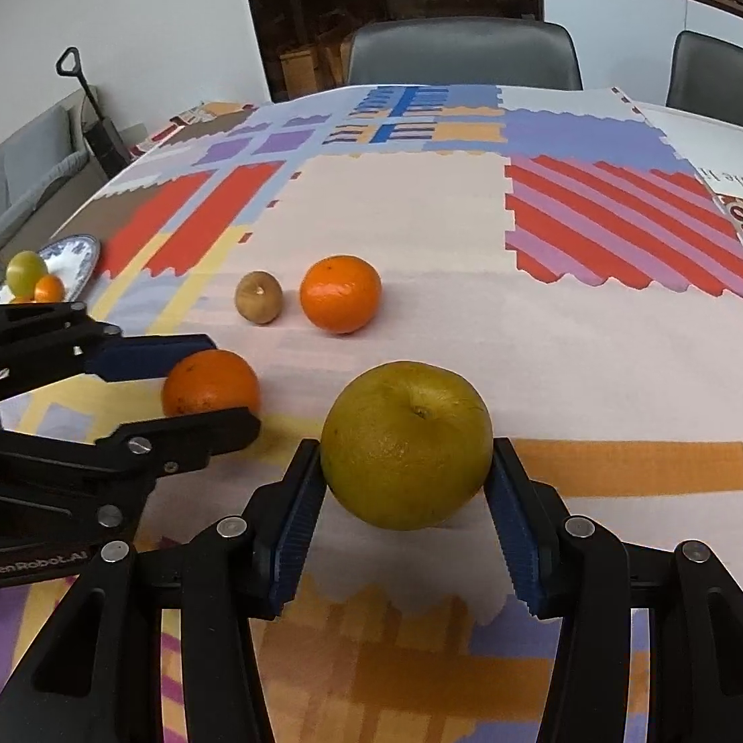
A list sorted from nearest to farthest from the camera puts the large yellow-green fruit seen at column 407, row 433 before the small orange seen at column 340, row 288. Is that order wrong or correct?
Correct.

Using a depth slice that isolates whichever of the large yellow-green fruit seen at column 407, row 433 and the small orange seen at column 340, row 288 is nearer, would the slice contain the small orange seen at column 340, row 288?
No.

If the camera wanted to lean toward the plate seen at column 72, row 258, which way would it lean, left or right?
Left.

